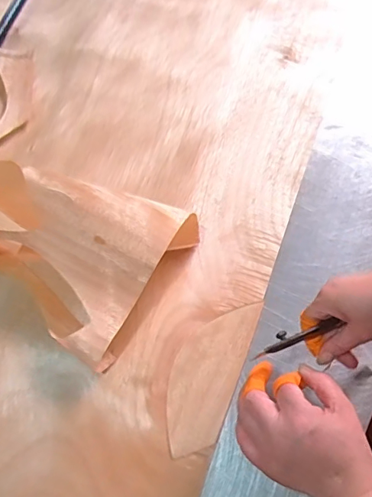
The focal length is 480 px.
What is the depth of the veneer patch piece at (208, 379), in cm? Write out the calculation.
Edge pixels: (227, 312), (174, 458)
True size ~ 16.5 cm
Size in the image = sqrt((227 - 174)**2 + (458 - 312)**2) = 155 px
Depth = focal length * true size / size in the image = 480 * 16.5 / 155 = 51.1 cm
